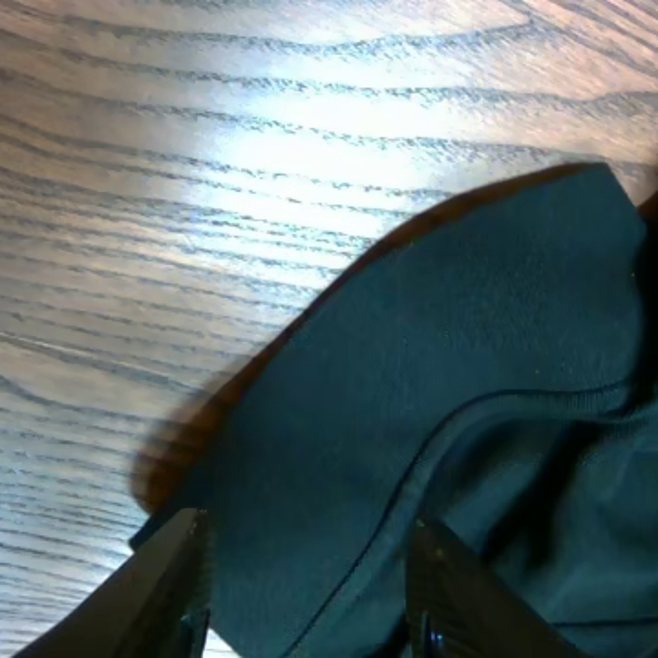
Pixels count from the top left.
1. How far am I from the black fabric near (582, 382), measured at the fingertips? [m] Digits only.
0.115
